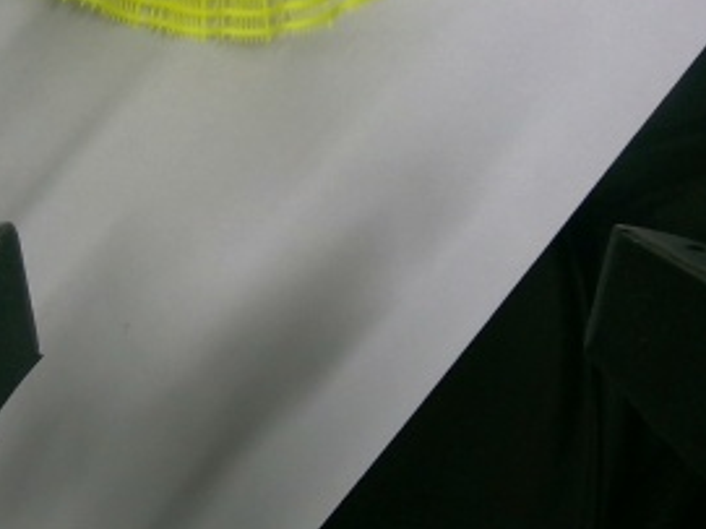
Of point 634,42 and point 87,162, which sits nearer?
point 87,162

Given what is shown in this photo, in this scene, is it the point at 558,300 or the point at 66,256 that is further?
the point at 558,300

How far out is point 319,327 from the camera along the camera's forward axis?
0.419 feet

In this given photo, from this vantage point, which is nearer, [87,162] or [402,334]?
[87,162]

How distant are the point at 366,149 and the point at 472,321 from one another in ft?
0.166

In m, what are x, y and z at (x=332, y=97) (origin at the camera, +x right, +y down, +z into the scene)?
(-0.005, -0.035, 0.120)

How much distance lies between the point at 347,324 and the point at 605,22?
0.095 m

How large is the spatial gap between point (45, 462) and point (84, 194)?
0.056 m

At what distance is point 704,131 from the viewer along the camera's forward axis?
10.49 inches

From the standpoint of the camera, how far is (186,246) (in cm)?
11.4

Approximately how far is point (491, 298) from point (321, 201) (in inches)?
1.99

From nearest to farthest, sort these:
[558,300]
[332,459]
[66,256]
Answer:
[66,256] → [332,459] → [558,300]

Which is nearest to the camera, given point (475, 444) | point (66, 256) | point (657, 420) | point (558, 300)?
point (657, 420)

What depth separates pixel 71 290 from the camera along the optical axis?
10.6cm

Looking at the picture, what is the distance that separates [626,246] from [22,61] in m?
0.106

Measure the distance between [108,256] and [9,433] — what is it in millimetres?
41

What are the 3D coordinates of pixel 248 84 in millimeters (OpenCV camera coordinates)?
(-21, -36, 113)

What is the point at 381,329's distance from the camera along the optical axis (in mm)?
134

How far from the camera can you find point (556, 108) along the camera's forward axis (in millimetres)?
142

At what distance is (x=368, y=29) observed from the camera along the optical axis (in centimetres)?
12.1

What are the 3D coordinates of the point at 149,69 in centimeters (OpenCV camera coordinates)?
(-3.9, -3.7, 10.5)

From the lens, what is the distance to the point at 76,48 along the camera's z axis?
3.93 inches

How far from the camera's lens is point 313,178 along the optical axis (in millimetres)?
122
